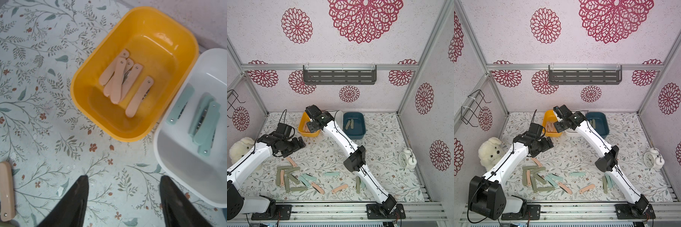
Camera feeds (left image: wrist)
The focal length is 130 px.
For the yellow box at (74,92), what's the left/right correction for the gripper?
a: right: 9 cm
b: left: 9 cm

b

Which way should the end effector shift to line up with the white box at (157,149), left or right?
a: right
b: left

a

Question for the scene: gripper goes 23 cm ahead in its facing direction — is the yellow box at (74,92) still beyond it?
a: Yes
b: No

b

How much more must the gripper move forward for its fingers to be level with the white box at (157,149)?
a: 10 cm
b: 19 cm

a

